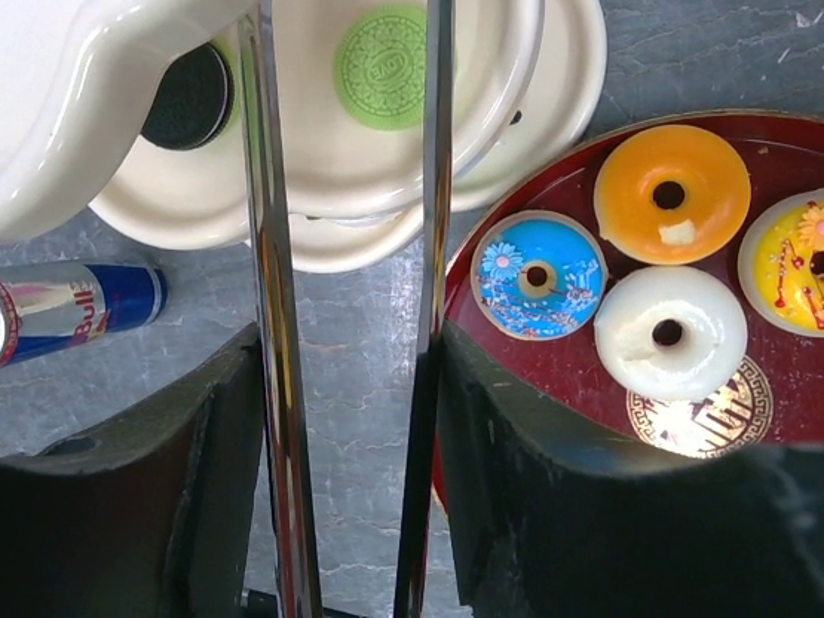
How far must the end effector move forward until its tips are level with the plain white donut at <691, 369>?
~61 millimetres.
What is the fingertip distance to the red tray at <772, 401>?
~269 millimetres.
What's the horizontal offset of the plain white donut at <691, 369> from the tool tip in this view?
165 millimetres to the right.
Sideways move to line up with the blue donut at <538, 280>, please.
96 millimetres to the right.
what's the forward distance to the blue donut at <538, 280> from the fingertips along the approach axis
~107 millimetres.
